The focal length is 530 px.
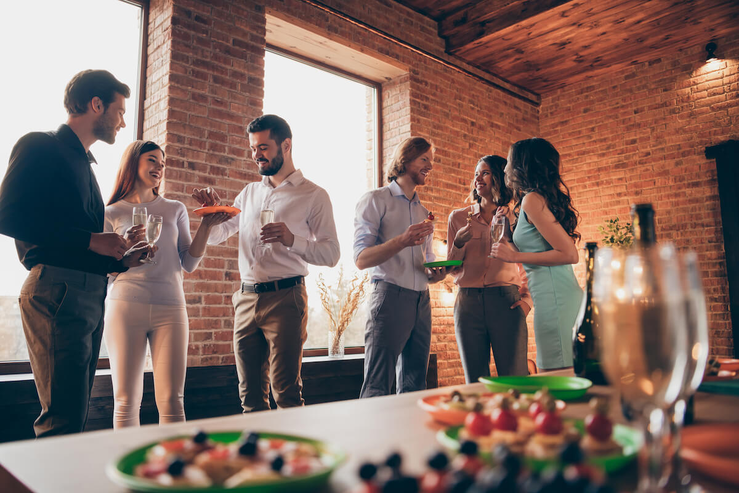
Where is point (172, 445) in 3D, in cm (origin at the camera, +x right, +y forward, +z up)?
(-20, 54, -20)

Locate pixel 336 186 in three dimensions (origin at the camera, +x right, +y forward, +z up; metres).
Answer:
(-0.29, 4.63, 0.53)

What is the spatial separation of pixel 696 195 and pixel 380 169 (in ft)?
10.1

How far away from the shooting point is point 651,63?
18.1 ft

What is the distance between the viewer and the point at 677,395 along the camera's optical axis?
43cm

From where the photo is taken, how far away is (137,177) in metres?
2.43

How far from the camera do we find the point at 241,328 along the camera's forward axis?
2.33 meters

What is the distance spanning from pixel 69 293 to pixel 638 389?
1.77 metres

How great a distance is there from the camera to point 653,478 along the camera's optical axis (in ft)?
1.30

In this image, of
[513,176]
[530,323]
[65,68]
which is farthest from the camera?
[530,323]

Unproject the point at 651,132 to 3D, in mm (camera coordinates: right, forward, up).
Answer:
(2923, 5473, 1179)

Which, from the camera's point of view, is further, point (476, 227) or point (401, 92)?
point (401, 92)

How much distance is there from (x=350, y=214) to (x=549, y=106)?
319 cm

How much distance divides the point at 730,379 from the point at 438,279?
164cm

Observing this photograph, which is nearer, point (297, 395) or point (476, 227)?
point (297, 395)

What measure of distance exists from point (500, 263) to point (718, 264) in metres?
3.55

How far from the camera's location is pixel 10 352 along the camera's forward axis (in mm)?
2926

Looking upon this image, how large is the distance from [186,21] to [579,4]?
3.23 meters

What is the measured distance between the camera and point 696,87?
518 cm

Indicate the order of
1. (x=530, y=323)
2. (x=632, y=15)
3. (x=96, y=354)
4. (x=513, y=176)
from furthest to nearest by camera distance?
(x=530, y=323), (x=632, y=15), (x=513, y=176), (x=96, y=354)

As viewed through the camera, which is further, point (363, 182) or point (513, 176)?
point (363, 182)

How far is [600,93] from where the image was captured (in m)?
5.90

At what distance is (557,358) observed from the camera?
72.9 inches
